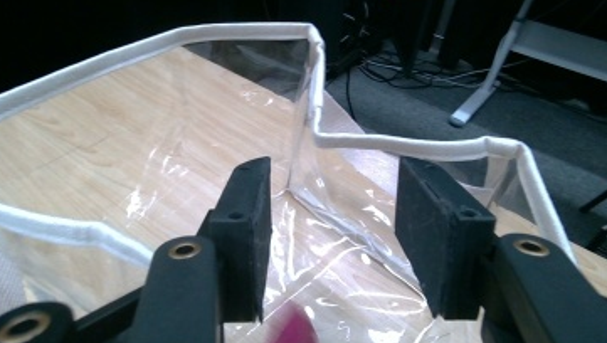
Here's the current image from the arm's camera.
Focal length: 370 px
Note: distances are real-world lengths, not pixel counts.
Question: Estimate the distance that separates point 421,89 and point 404,116.
Answer: Roughly 27 cm in a straight line.

Question: What's the depth to point 421,89?
Answer: That's 183 cm.

Question: camera distance: point 0,66 less than point 424,15?
Answer: yes

Question: If you measured straight from point 0,66 to point 604,162 with a ruler, what would you get?
Answer: That's roughly 221 cm.

Question: Say the depth of point 604,162.
Answer: It's roughly 153 cm from the lens.

Question: Which is the closer of the two, point 577,205 or point 562,71?
Answer: Point 577,205 is closer.

Question: So how far away from us is point 404,116 in this picture?
Answer: It's roughly 166 cm from the lens.

